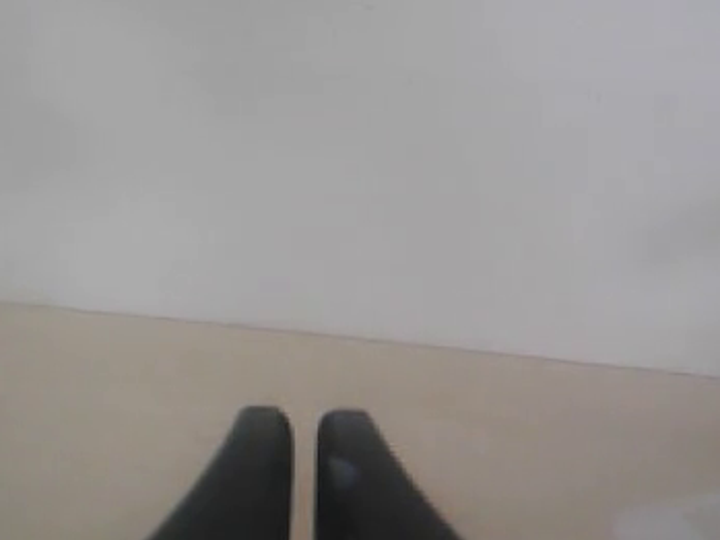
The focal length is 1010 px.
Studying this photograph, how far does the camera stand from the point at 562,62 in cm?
63.7

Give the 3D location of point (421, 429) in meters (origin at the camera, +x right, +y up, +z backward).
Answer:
(0.037, -0.097, -0.621)

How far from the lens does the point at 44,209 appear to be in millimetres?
755

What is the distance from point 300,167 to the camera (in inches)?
27.63

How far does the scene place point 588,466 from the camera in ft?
1.927

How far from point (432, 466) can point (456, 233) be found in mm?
182

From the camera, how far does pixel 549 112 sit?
2.138ft

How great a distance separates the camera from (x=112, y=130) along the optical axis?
28.24 inches

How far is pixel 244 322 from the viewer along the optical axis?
761mm

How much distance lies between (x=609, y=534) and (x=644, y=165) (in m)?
0.248

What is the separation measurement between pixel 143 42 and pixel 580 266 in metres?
0.333

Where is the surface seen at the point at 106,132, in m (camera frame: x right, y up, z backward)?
(-0.182, 0.098, -0.720)

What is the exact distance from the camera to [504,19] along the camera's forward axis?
2.073 feet

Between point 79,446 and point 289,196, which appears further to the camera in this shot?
point 289,196

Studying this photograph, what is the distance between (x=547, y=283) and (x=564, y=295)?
1.4 centimetres

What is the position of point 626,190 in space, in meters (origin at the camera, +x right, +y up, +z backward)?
(0.172, 0.052, -0.666)

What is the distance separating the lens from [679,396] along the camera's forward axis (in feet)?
2.213

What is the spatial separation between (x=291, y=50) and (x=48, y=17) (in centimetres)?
17.5

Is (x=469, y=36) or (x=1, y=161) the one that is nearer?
(x=469, y=36)

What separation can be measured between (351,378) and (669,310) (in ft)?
0.713
